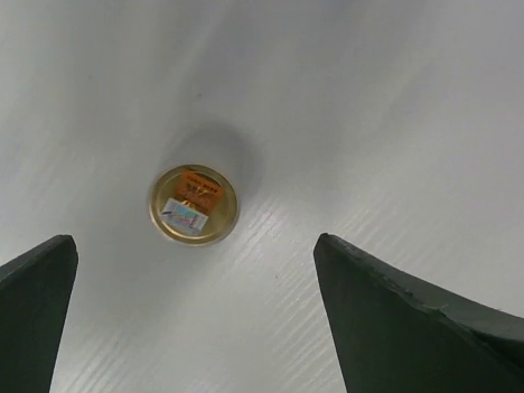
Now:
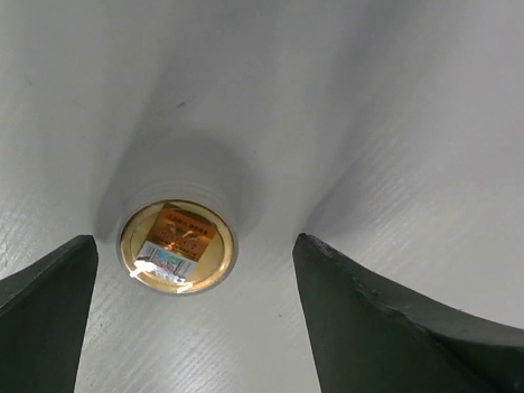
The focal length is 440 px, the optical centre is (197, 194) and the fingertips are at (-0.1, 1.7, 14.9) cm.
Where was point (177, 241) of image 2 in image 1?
[193, 198]
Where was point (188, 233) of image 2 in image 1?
[202, 192]
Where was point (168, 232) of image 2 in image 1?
[187, 190]
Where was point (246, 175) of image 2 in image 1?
[248, 151]
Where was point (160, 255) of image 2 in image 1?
[180, 210]
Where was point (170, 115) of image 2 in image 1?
[192, 104]
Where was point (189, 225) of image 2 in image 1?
[203, 185]
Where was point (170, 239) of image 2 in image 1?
[188, 196]
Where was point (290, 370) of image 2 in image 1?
[286, 330]
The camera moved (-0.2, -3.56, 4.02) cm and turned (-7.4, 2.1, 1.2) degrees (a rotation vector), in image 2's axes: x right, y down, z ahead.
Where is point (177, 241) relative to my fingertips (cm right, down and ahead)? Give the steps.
Same point in image 1: (193, 198)
Lens distortion: small
Corrected for the turn = (193, 198) rotated by (7.4, -2.1, -1.2) degrees = (176, 141)
Disparity in y = 141 − 241 = -100 px
Pixels from centre = 141 − 194 = -53 px
Depth = (focal length × move down − pixels from centre × move ahead) ÷ disparity = (440 × (-3.56) − (-53) × 4.02) ÷ (-100) = (-1566.4 − (-213.06)) ÷ (-100) = -1353.34 ÷ (-100) = 13.5 cm
Right of the camera = (x − centre x) × depth ÷ focal length = (177 − 197) × 13.5 ÷ 440 = -0.6 cm
Down from the camera = (y − centre y) × depth ÷ focal length = (241 − 194) × 13.5 ÷ 440 = 1.4 cm
Offset = (right, down, depth) − fingertips = (-0.6, 1.4, 13.5) − (-0.1, 1.7, 14.9) = (-0.5, -0.3, -1.4) cm
Between the fingers? maybe
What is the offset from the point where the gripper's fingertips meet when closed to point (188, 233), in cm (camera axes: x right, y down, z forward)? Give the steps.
Same point in image 1: (202, 192)
Lens distortion: small
Corrected for the turn = (202, 192) rotated by (7.4, -2.1, -1.2) degrees = (185, 135)
Disparity in y = 135 − 233 = -98 px
Pixels from centre = 135 − 194 = -59 px
Depth = (focal length × move down − pixels from centre × move ahead) ÷ disparity = (440 × (-3.56) − (-59) × 4.02) ÷ (-98) = (-1566.4 − (-237.18)) ÷ (-98) = -1329.22 ÷ (-98) = 13.6 cm
Right of the camera = (x − centre x) × depth ÷ focal length = (188 − 197) × 13.6 ÷ 440 = -0.3 cm
Down from the camera = (y − centre y) × depth ÷ focal length = (233 − 194) × 13.6 ÷ 440 = 1.2 cm
Offset = (right, down, depth) − fingertips = (-0.3, 1.2, 13.6) − (-0.1, 1.7, 14.9) = (-0.2, -0.5, -1.3) cm
Between the fingers? maybe
